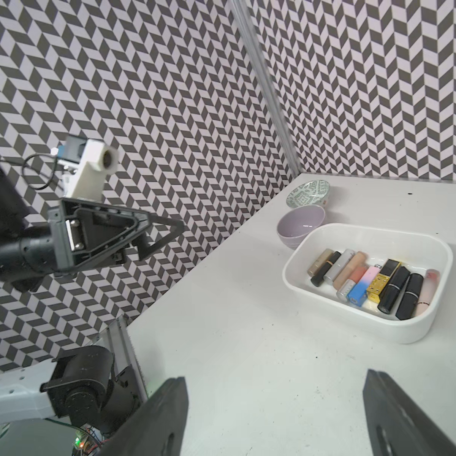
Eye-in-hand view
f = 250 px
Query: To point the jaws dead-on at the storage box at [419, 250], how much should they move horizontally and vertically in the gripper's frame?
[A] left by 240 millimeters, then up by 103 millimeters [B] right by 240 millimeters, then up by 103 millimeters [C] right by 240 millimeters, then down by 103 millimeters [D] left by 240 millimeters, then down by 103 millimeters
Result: C
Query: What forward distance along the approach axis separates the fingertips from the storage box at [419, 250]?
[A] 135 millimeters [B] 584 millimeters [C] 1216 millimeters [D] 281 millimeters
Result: D
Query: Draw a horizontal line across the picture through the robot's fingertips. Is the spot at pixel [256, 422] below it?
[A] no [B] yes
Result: B
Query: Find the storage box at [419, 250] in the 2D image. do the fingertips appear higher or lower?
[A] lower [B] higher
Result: A
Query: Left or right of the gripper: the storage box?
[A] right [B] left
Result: A
